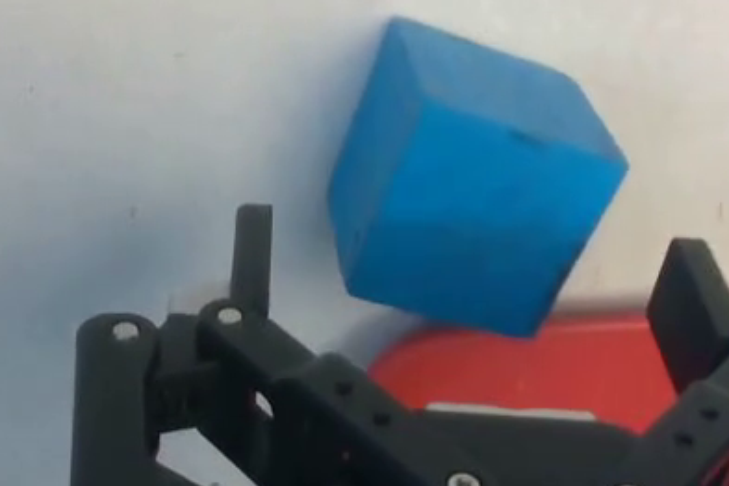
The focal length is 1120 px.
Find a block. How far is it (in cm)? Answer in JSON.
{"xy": [470, 175], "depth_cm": 24.0}
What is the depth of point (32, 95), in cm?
27.7
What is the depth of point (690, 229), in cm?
31.2
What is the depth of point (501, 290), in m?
0.260
